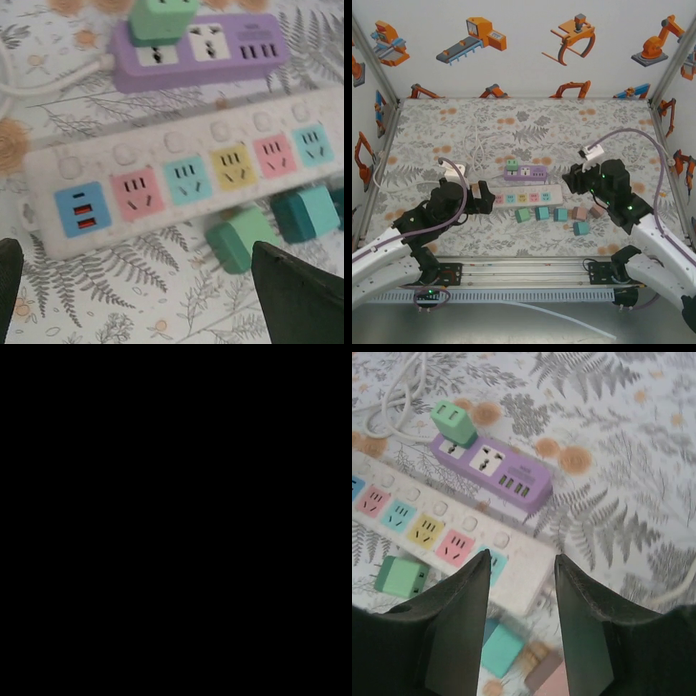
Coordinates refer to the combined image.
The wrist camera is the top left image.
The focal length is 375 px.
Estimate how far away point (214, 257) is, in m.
0.316
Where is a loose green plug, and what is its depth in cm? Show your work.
Location: (241, 240)
Edge pixels: (217, 259), (267, 218)
Apparent span = √((267 - 217)² + (259 - 218)²) = 65 px
Real span ≈ 5.2 cm
Depth = focal length · real span / apparent span = 375 · 5.2 / 65 = 30.0 cm
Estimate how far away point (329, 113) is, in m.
0.336
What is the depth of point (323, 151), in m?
0.327
